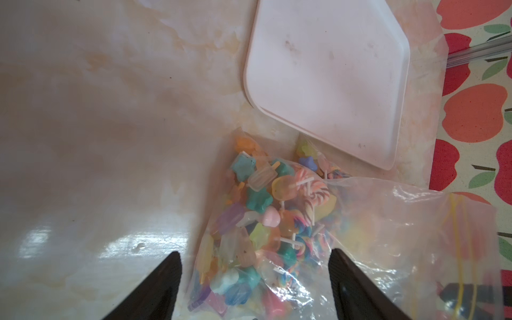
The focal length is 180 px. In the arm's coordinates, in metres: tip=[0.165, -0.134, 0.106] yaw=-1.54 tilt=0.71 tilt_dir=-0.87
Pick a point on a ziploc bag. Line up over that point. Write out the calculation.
Ziploc bag: pixel (255, 252)
Going straight down, the gripper lands at: (199, 209)
Gap right in the picture ≈ 0.029 m
Gap up in the picture ≈ -0.026 m
Picture right, in the arm's axes = (cos(yaw), sin(yaw)) = (cos(-1.54), sin(-1.54)) = (0.031, -1.000)
Picture up, in the arm's axes = (-sin(yaw), cos(yaw)) = (1.000, 0.031)
Move = gap right * picture right + gap up * picture up = 0.029 * (0.031, -1.000) + (-0.026) * (1.000, 0.031) = (-0.025, -0.030) m
Goal = tip + move = (0.165, -0.134) + (-0.025, -0.030) = (0.140, -0.164) m
Length of the move = sqrt((-0.025)^2 + (-0.030)^2) = 0.039 m
Lined up already (within 0.02 m)? 0.039 >= 0.02, so no
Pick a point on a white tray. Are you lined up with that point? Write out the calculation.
White tray: pixel (328, 63)
Going straight down, the gripper lands at: (199, 209)
Gap right in the picture ≈ 0.186 m
Gap up in the picture ≈ 0.166 m
Picture right, in the arm's axes = (cos(yaw), sin(yaw)) = (cos(-1.54), sin(-1.54)) = (0.031, -1.000)
Picture up, in the arm's axes = (-sin(yaw), cos(yaw)) = (1.000, 0.031)
Move = gap right * picture right + gap up * picture up = 0.186 * (0.031, -1.000) + 0.166 * (1.000, 0.031) = (0.172, -0.181) m
Goal = tip + move = (0.165, -0.134) + (0.172, -0.181) = (0.337, -0.315) m
Length of the move = sqrt(0.172^2 + (-0.181)^2) = 0.250 m
Lined up (within 0.02 m)? 0.250 >= 0.02, so no
